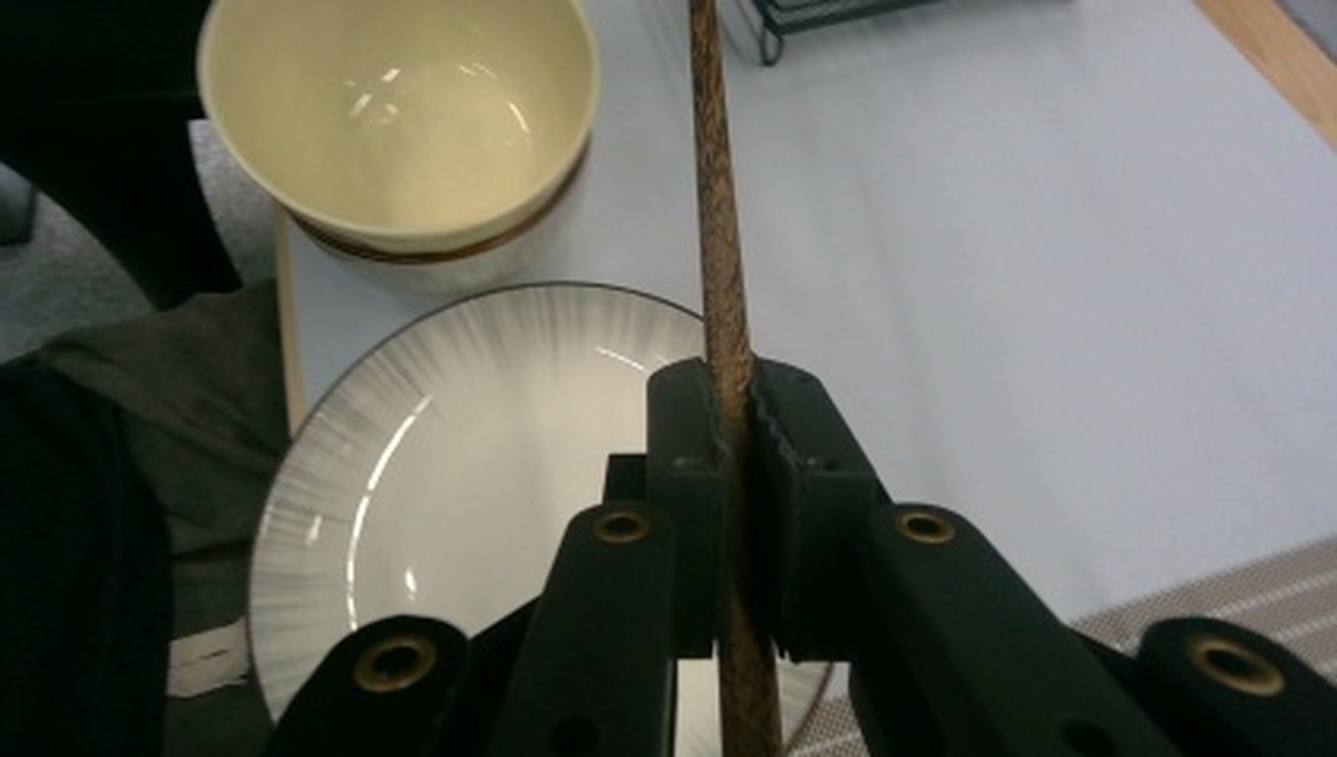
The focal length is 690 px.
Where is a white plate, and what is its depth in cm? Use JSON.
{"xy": [443, 465], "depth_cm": 24.4}
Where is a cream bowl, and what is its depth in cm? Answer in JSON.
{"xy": [402, 108], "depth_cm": 26.7}
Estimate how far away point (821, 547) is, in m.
0.079
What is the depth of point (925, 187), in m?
0.325
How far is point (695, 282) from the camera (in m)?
0.298
